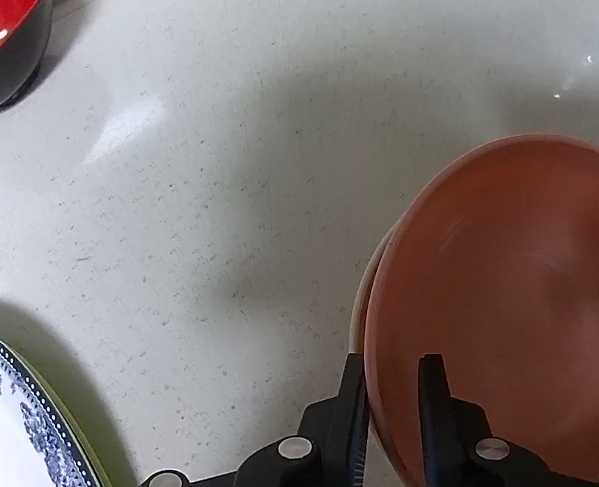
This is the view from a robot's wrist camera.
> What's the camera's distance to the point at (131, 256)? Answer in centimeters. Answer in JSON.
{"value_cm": 19.1}
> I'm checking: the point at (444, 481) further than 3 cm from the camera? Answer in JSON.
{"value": true}
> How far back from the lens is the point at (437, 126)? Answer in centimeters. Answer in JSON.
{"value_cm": 20.7}
